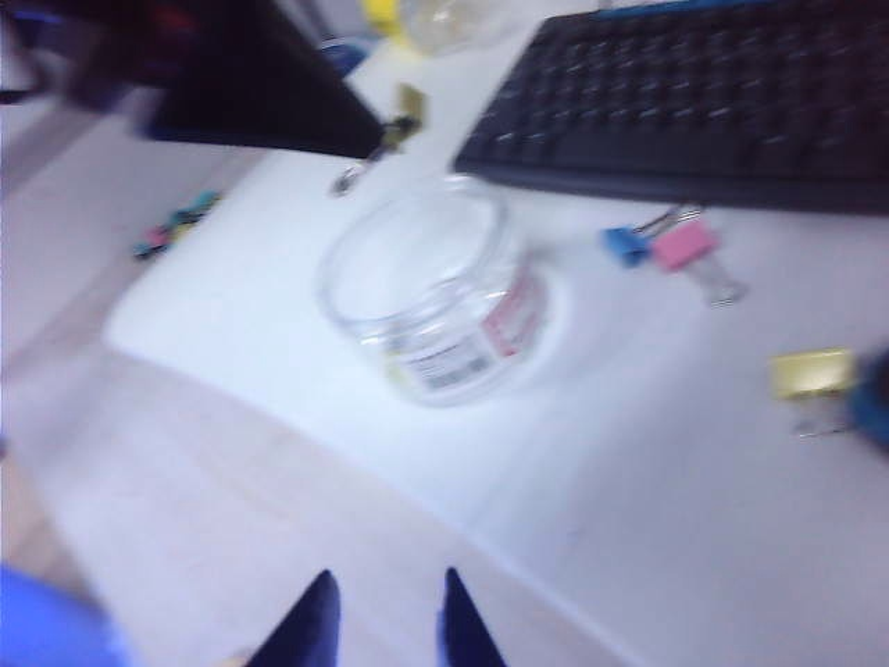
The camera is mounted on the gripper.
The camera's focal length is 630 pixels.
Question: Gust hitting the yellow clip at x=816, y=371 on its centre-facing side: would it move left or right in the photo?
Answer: right

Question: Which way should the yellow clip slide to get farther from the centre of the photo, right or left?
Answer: right

